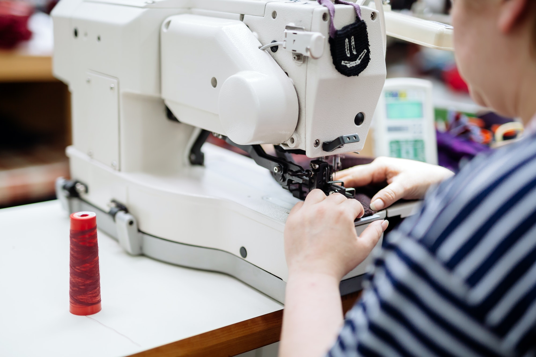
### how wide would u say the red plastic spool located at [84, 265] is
0.037m

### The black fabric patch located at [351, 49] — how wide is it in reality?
0.051m

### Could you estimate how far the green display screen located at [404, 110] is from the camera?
1.524m

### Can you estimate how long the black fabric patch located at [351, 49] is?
0.075m

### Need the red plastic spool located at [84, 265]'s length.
0.135m

